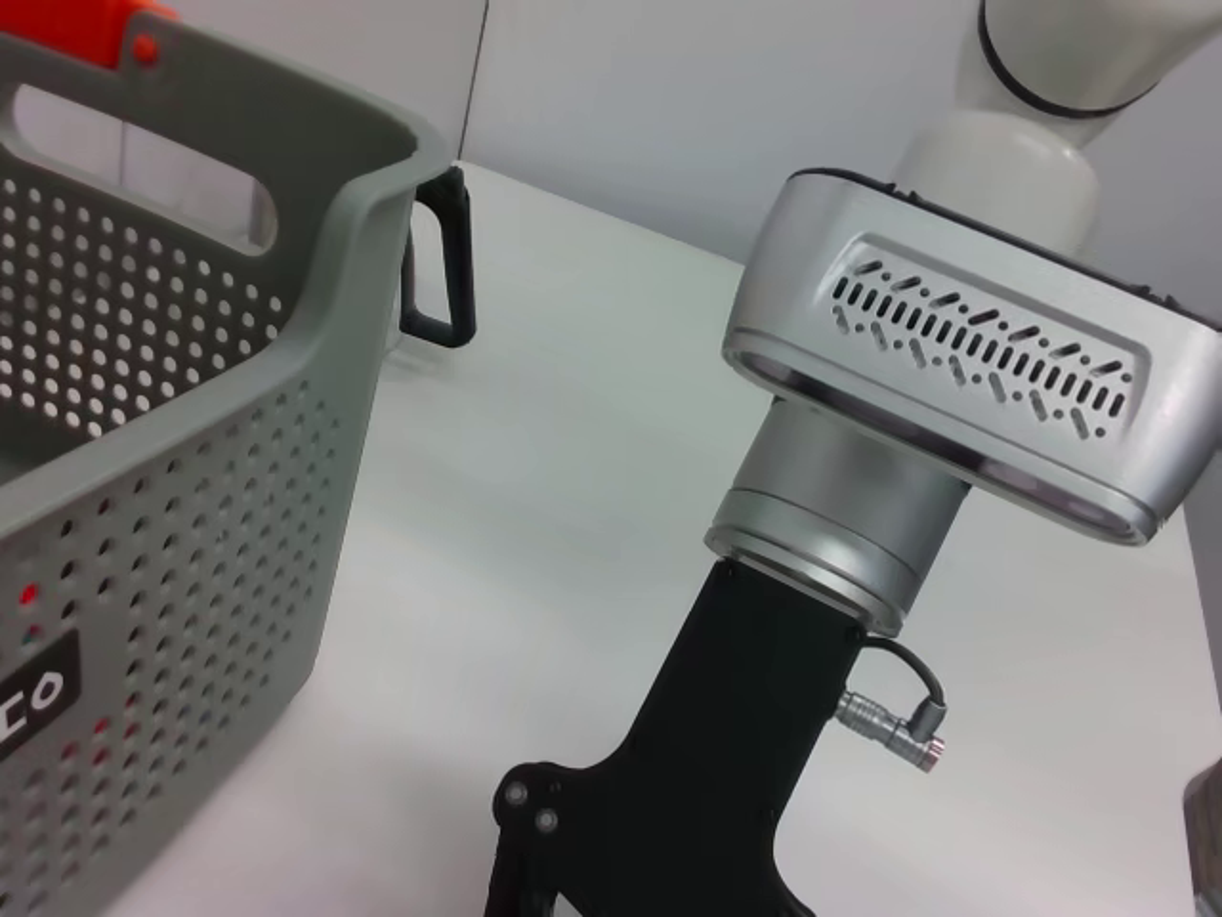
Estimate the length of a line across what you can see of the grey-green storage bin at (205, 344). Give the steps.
True span ≈ 22.3 cm
Edge pixels: (224, 41), (224, 776)
Span in pixels = 776 − 41 = 735 px
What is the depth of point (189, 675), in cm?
30.2
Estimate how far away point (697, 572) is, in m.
0.52
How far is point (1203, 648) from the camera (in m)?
0.58
